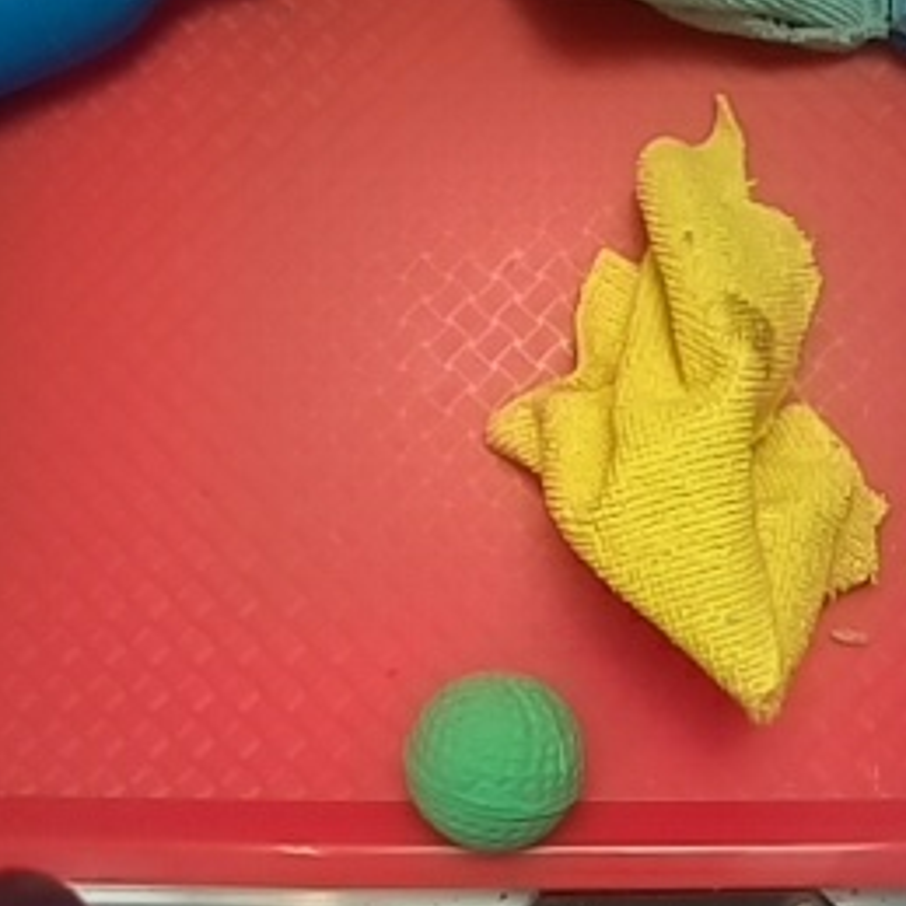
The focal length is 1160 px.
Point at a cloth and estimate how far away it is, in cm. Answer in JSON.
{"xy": [701, 491], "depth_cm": 24.4}
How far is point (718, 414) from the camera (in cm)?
24.5
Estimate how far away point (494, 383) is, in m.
0.282
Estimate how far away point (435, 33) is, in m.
0.291
